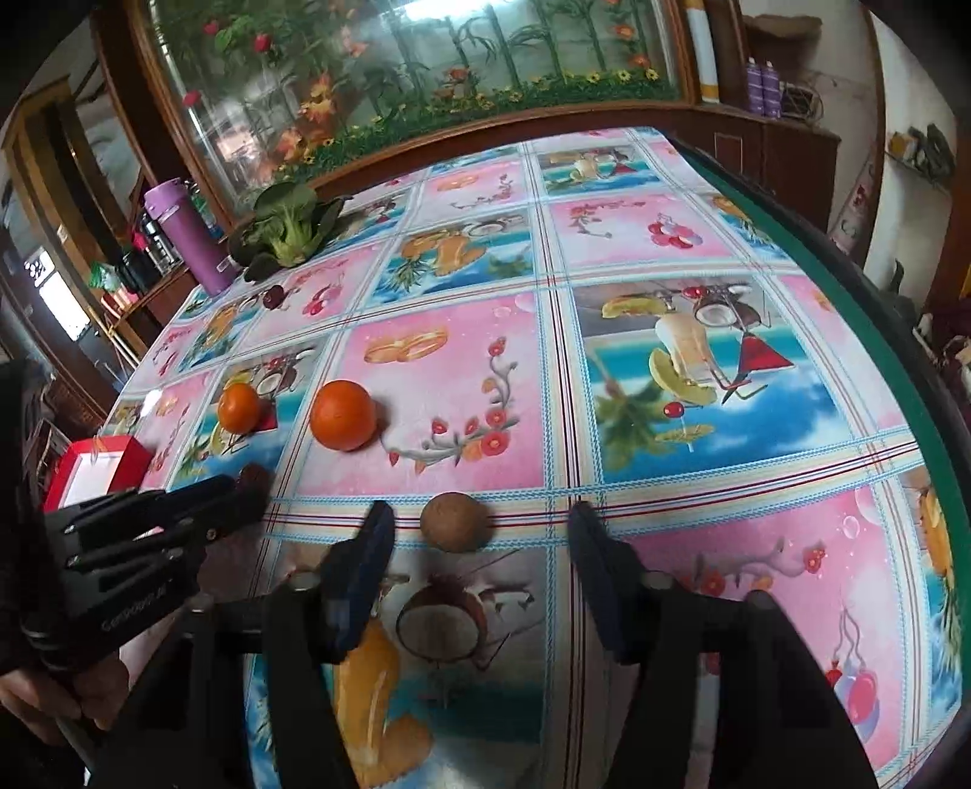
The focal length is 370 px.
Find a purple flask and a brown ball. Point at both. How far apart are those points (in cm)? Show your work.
Purple flask: at (187, 237), depth ≈ 38.8 cm
Brown ball: at (456, 524), depth ≈ 12.4 cm
Difference across the image ≈ 52.9 cm
Depth difference = 38.8 - 12.4 = 26.4 cm
Straight-line distance = sqrt(difference across the image^2 + depth difference^2) = sqrt(52.9^2 + 26.4^2) = 59.1 cm
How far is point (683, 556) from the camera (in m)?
0.107
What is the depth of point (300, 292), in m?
0.330
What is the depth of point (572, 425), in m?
0.153
